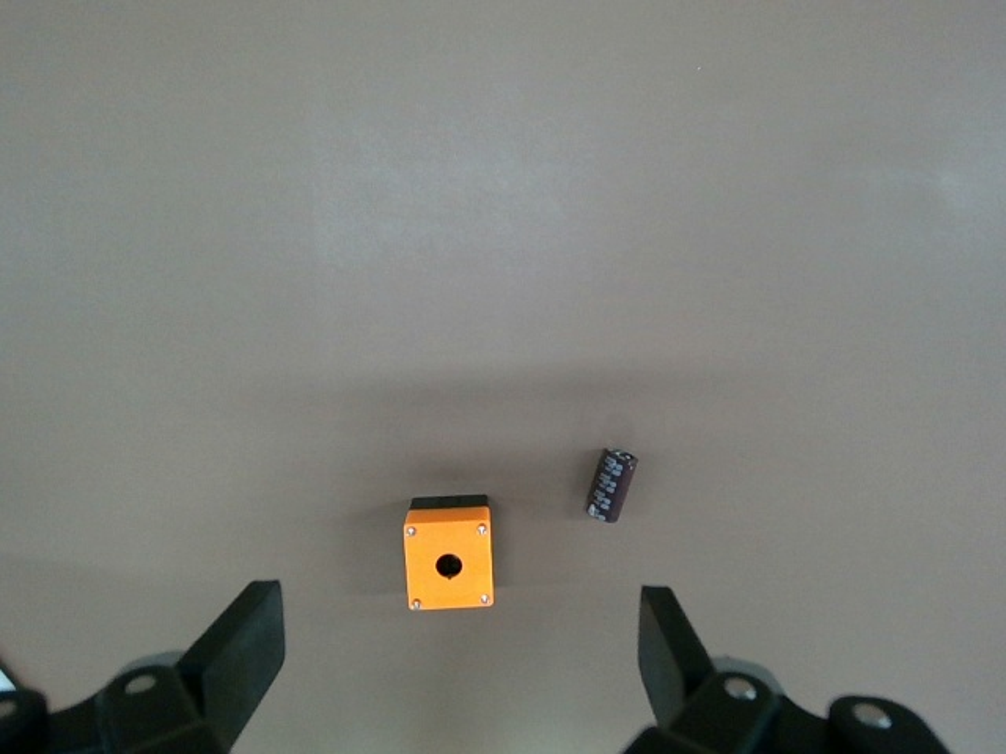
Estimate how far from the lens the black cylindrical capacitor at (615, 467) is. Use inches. 21 inches.
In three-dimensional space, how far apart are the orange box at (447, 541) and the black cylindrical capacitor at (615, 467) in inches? Estimated: 6 inches.
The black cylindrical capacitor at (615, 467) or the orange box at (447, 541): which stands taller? It's the orange box.
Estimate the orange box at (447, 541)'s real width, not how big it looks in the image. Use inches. Close to 3 inches.
